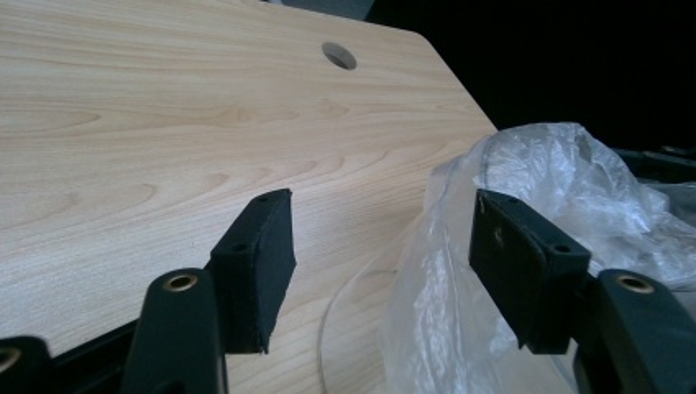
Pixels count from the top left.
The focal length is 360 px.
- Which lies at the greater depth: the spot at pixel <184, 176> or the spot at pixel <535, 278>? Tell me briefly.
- The spot at pixel <184, 176> is farther.
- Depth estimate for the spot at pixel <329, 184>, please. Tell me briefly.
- I'd say 31.7 cm.
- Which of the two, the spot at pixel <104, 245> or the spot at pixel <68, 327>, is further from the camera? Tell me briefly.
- The more distant is the spot at pixel <104, 245>.
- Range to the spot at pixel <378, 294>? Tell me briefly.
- 27.9 cm or so.
